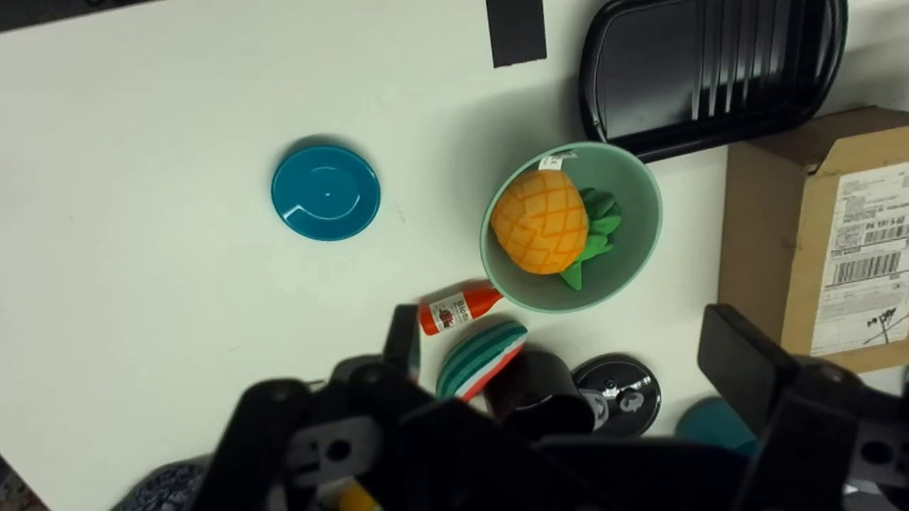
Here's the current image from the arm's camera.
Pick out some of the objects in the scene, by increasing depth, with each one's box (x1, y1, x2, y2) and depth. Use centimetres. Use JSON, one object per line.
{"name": "orange pineapple plush toy", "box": [491, 170, 588, 275], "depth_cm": 44.4}
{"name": "green bowl", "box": [480, 142, 662, 313], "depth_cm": 47.8}
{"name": "cardboard box", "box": [719, 108, 909, 372], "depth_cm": 48.4}
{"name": "blue saucer", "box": [271, 145, 380, 241], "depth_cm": 49.2}
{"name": "black tray", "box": [579, 0, 847, 161], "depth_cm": 49.5}
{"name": "black mug", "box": [484, 348, 594, 441], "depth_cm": 54.4}
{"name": "red sauce bottle", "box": [420, 287, 503, 336], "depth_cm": 54.7}
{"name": "watermelon plush toy", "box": [436, 320, 528, 402], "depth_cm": 56.5}
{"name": "black round lid", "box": [572, 354, 661, 438], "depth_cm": 63.2}

